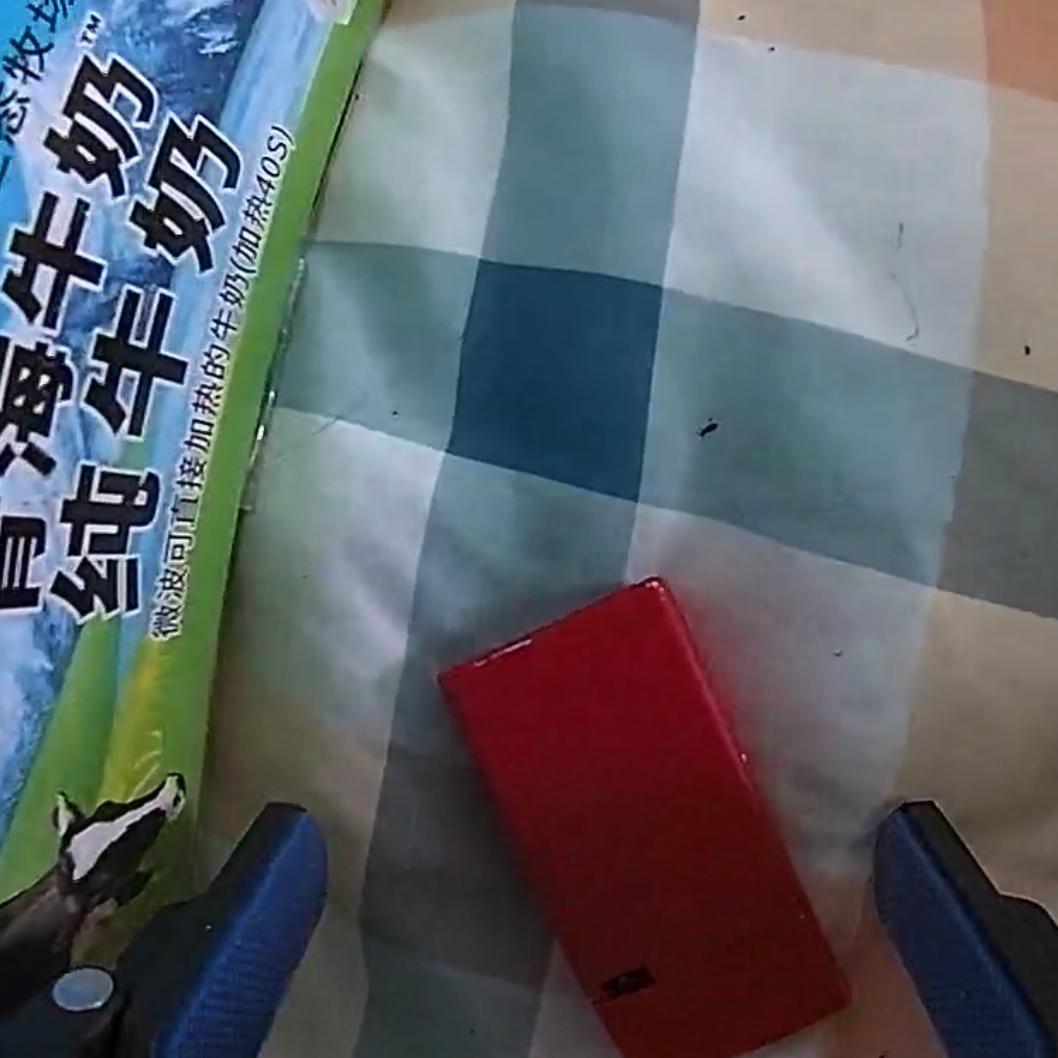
To look directly at the checked cloth at <875, 254>, should a person sharing the camera's viewpoint turn left or right?
right
Would the test x > width / 2 evaluate to true for the checked cloth at <875, 254>?
yes
